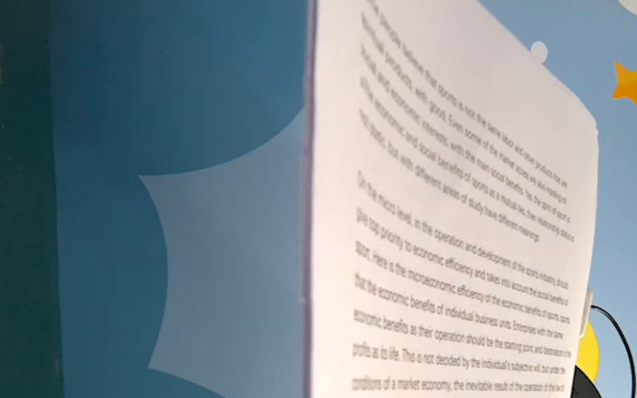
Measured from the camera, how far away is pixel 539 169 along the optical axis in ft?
0.570

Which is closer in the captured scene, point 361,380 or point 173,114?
point 361,380

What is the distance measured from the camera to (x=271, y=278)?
651mm

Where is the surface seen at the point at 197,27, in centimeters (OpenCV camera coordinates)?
(-13.2, -17.2, 67.9)

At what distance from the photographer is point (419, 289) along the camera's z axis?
0.120 meters

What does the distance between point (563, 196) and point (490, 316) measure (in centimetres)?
6.5

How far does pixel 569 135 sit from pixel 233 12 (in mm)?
551

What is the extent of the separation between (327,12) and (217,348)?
583mm

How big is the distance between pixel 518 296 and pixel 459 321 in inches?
1.54

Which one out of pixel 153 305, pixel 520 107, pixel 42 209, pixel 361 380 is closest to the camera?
pixel 361 380

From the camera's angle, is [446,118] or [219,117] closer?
[446,118]

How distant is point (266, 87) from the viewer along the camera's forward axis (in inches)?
26.74

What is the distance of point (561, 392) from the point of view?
0.191m

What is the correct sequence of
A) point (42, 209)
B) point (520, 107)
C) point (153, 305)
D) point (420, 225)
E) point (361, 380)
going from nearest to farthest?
point (361, 380) → point (420, 225) → point (520, 107) → point (42, 209) → point (153, 305)

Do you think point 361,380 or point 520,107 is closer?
point 361,380

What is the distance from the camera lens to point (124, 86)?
663 millimetres

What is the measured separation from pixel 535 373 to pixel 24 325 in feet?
1.584

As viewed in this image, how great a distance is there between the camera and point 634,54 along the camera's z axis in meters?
0.728

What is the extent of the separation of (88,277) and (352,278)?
1.936 feet

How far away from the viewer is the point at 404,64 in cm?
11.9

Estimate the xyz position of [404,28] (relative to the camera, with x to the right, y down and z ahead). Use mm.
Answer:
(19, -32, 119)

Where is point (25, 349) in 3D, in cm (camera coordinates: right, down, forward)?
(-26.3, 13.1, 50.7)

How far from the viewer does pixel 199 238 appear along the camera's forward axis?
650mm
